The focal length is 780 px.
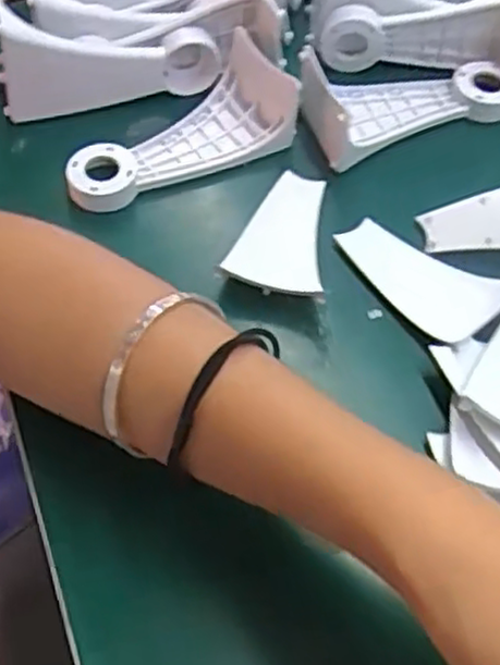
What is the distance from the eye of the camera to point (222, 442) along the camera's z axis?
9.29 inches

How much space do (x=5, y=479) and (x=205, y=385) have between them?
43.9 cm

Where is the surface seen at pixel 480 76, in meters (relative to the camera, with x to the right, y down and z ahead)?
(0.121, -0.136, 0.424)

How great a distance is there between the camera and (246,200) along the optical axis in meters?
0.389

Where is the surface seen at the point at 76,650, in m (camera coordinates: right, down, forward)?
(-0.062, 0.113, 0.273)

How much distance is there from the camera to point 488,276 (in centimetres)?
35.5

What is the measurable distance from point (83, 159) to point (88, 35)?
0.068m

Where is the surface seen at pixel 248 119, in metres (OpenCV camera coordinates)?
(-0.002, -0.113, 0.411)

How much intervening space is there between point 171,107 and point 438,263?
164 mm

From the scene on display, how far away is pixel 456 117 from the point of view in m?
0.420

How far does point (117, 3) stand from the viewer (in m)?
0.411

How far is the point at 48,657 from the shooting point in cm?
59.6

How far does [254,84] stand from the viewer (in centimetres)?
41.1

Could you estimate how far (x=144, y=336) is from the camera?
0.823ft

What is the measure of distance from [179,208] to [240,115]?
6.4cm

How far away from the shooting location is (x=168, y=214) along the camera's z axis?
38.8 centimetres

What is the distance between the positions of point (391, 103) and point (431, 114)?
2.2cm
